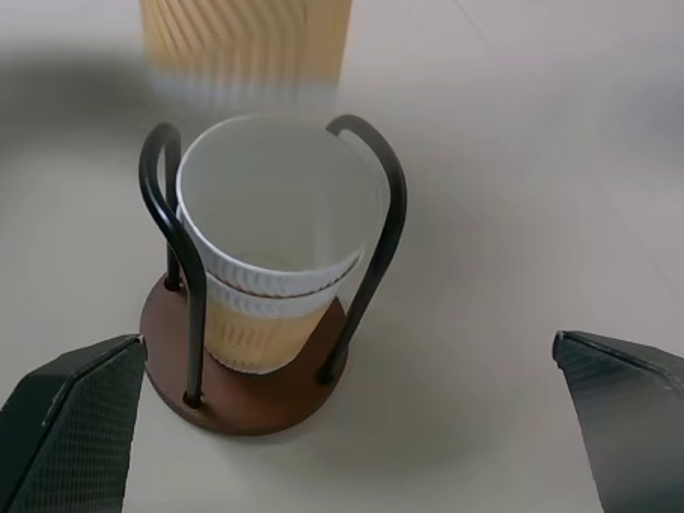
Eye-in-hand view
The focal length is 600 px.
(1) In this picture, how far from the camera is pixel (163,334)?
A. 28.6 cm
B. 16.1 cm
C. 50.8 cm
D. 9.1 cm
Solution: A.
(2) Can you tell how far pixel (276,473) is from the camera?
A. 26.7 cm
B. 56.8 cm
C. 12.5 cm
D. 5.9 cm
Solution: A.
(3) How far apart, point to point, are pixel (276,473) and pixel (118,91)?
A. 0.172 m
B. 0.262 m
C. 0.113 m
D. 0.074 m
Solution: B.
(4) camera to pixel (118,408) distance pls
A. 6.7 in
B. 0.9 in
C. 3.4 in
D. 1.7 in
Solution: C.
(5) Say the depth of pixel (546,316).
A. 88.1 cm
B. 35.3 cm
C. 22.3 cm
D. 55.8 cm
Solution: B.
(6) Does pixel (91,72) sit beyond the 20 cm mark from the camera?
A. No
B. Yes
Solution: B.
